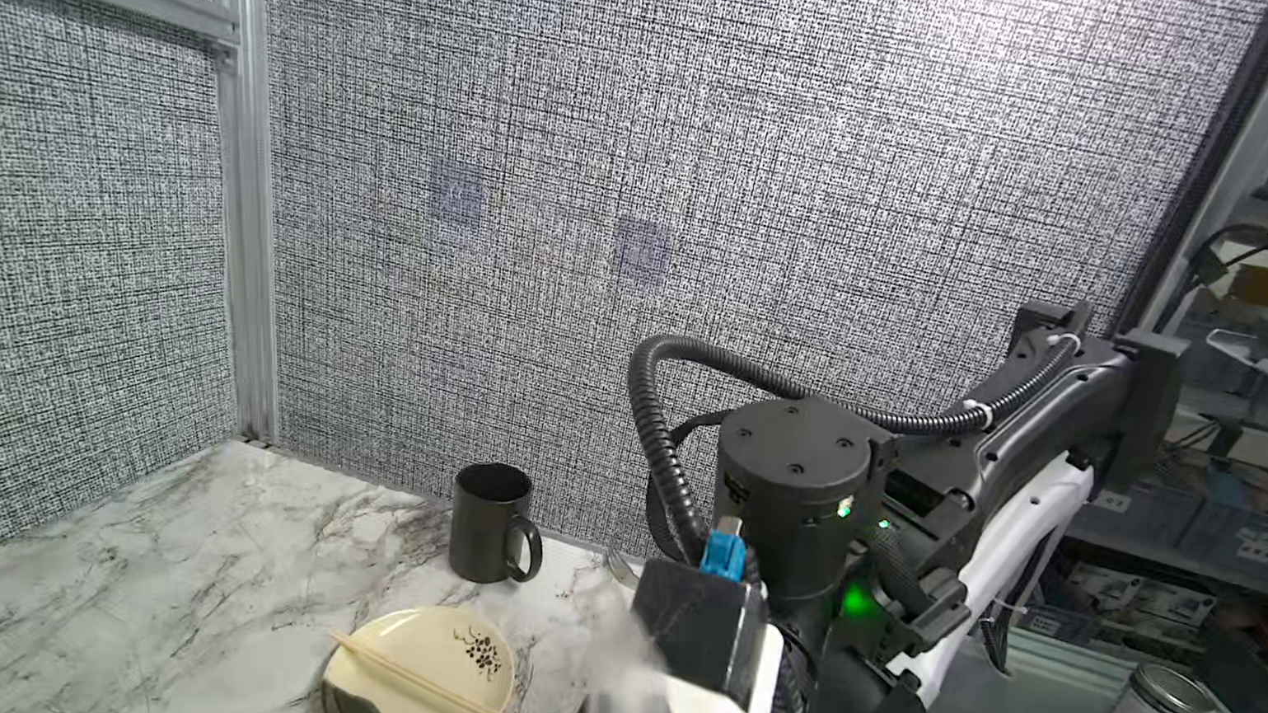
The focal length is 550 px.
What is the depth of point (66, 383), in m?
0.553
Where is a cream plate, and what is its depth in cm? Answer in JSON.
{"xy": [443, 642], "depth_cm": 49.7}
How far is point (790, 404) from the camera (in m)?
0.230
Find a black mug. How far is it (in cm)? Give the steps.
Position in the image: (493, 556)
Opposite edges: (451, 523), (533, 523)
Size in the image = 533 - 451 = 82 px
Real size ≈ 8.5 cm
Distance from the camera = focal length × real size / size in the image = 550 × 8.5 / 82 = 57.0 cm
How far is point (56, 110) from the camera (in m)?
0.503
